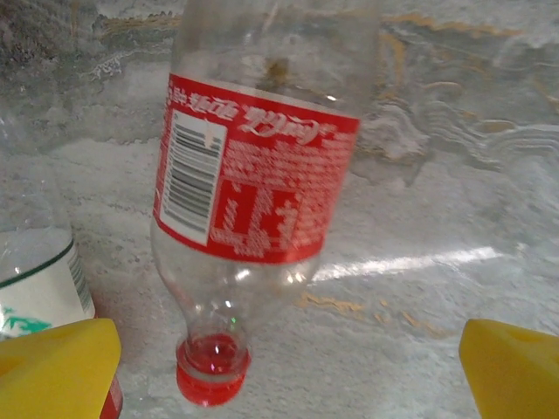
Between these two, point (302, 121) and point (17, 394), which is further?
point (302, 121)

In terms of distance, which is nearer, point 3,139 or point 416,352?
point 3,139

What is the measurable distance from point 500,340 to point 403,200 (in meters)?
0.085

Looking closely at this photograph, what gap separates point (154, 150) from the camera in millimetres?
150

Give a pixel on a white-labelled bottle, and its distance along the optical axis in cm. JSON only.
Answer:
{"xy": [35, 279], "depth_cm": 12.2}

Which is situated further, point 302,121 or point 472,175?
point 472,175

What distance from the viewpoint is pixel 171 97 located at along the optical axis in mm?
94

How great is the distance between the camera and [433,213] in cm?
15.7

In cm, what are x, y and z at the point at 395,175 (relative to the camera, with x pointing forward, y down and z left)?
(15.2, -1.5, -4.9)

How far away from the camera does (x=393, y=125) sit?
0.473ft

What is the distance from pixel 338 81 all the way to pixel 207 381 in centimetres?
13.2

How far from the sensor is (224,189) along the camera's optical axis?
0.091m

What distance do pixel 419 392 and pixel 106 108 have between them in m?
0.218

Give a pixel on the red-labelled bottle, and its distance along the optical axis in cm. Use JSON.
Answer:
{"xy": [258, 175], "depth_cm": 8.9}

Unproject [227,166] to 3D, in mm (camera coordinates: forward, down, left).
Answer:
(89, -11, 15)

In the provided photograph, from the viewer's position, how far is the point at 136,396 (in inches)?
7.85

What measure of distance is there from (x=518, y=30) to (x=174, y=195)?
143 millimetres

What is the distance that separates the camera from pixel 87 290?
6.00 inches

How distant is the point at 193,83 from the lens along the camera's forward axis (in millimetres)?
87
